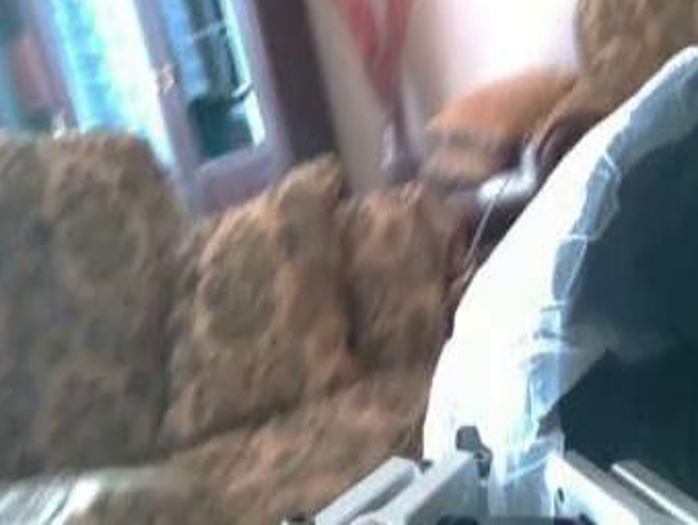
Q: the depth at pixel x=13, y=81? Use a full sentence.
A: The depth of pixel x=13, y=81 is 127.5 inches.
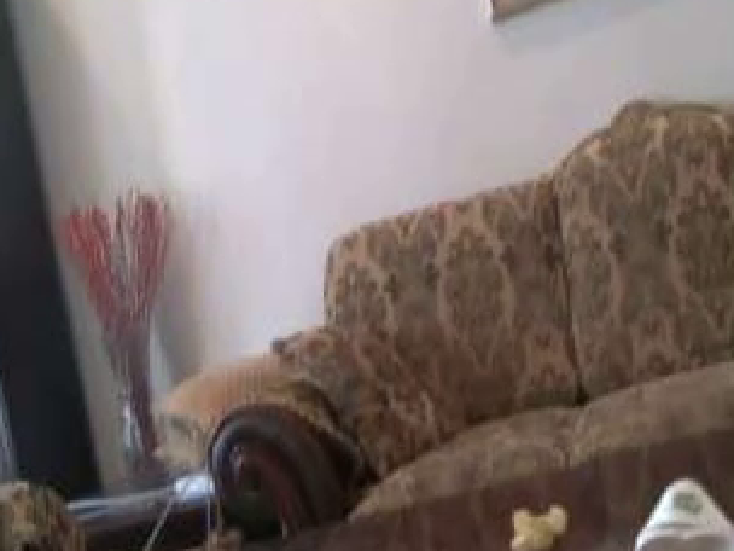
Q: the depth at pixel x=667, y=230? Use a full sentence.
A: The depth of pixel x=667, y=230 is 84.0 inches.
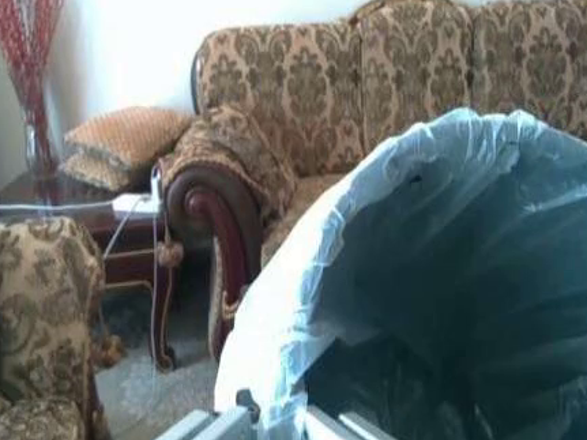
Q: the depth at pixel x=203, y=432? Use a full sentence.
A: The depth of pixel x=203, y=432 is 5.4 inches.
